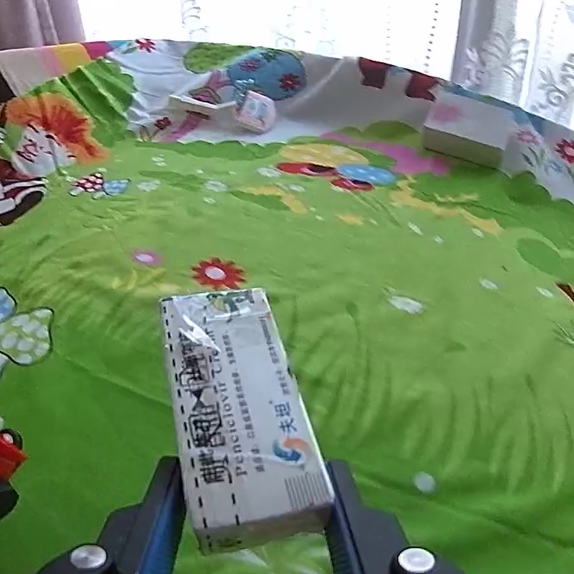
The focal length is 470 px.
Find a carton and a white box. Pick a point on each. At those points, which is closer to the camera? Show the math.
Carton: at (241, 408), depth ≈ 11.3 cm
White box: at (465, 131), depth ≈ 41.0 cm
Compare the depths: 11.3 < 41.0
Closer: carton
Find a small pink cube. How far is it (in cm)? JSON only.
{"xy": [256, 108], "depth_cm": 48.8}
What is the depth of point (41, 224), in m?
0.370
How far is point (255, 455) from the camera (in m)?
0.106
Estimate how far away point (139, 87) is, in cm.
51.1
